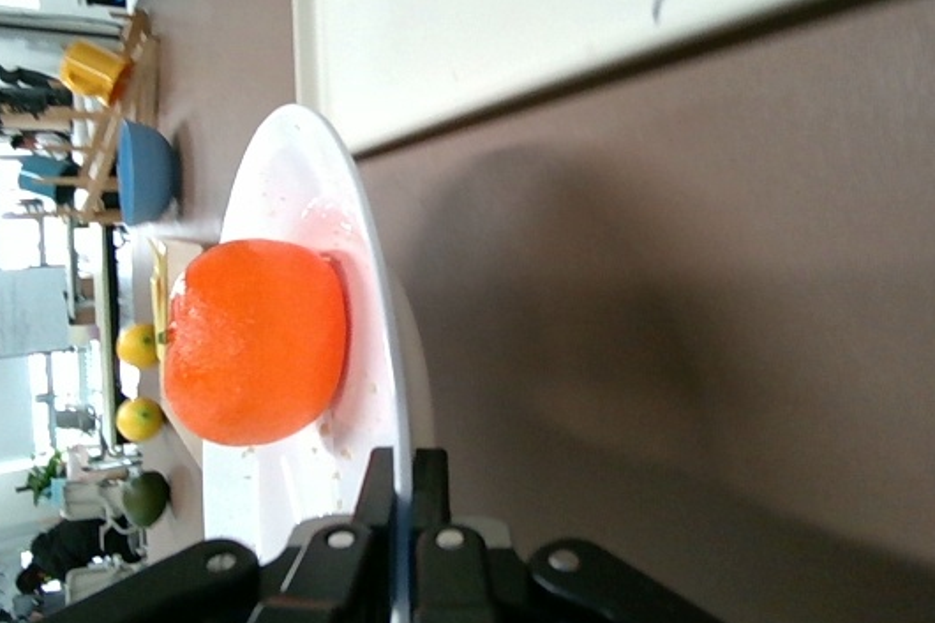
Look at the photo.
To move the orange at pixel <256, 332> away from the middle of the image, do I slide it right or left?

Left.

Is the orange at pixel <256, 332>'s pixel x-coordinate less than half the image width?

Yes.

